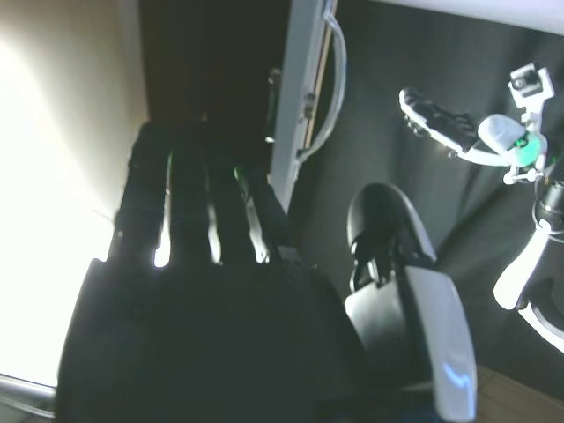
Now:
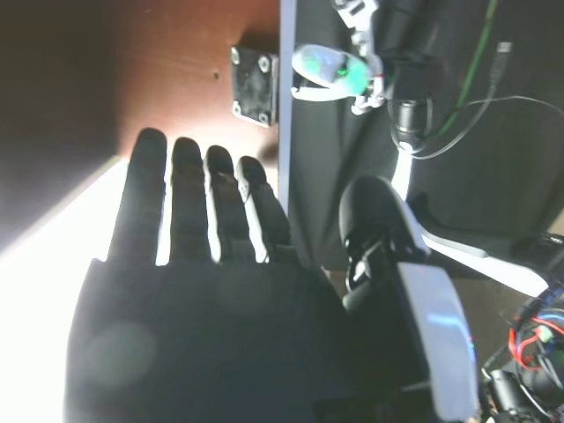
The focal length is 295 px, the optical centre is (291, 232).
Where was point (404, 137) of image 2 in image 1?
[547, 216]
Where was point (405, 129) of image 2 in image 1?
[550, 208]
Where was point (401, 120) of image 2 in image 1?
[548, 199]
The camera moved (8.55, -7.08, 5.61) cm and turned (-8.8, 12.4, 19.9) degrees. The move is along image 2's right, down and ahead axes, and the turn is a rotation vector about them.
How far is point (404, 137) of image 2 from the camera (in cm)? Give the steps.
In image 1: (547, 216)
Lens distortion: too large to triangulate
Depth by eye: about 46.8 cm
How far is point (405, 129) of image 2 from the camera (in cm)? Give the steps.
In image 1: (550, 208)
Lens distortion: too large to triangulate
Depth by eye: about 45.5 cm
